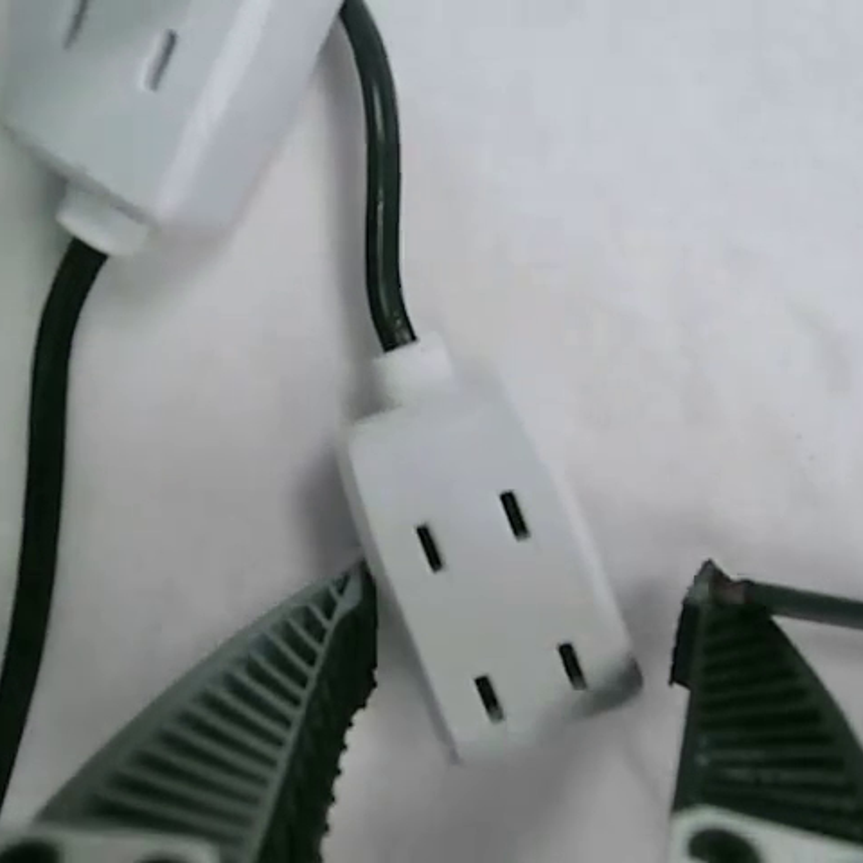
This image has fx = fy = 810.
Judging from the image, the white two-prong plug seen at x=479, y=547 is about 2 inches long.
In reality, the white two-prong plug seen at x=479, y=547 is 1 inch wide.
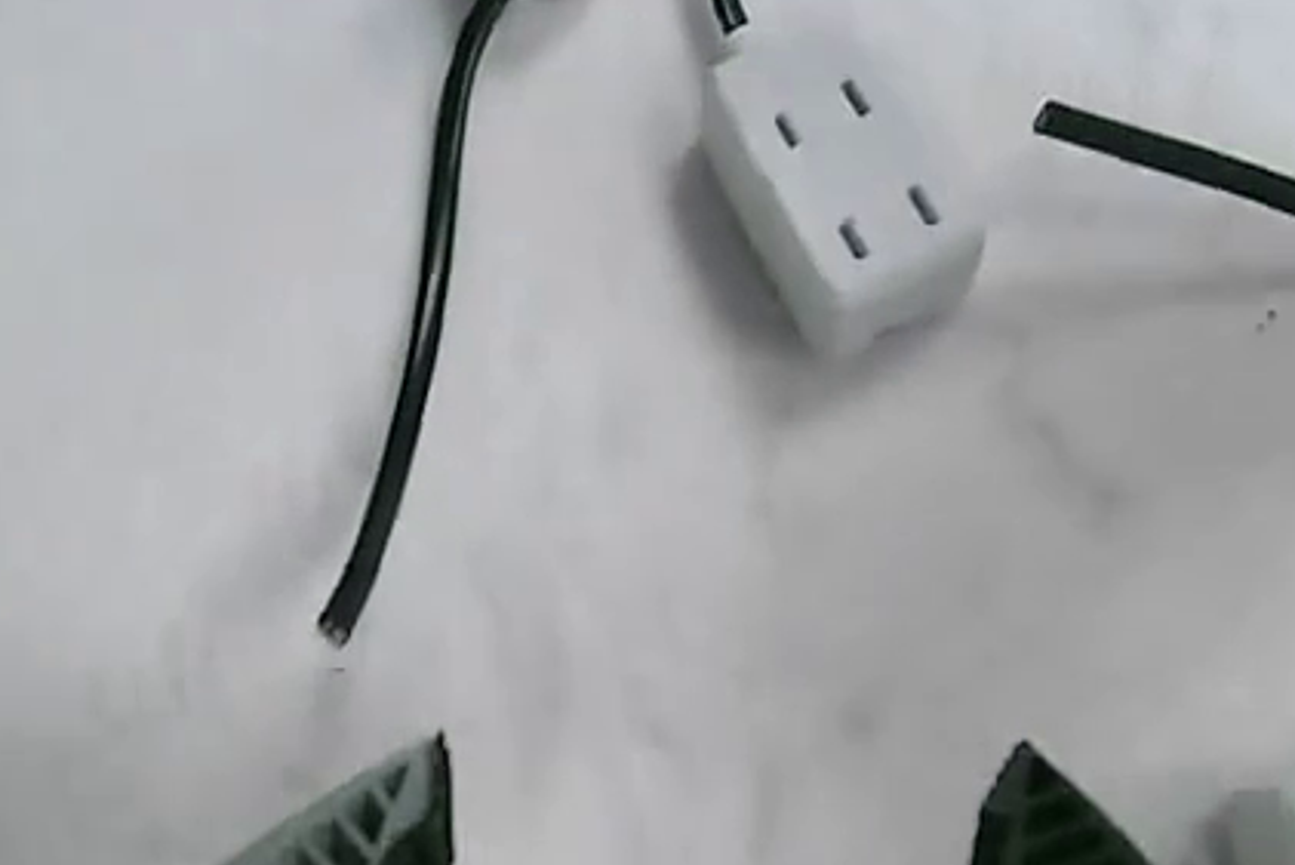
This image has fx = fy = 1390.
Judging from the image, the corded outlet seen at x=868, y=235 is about 2 inches long.
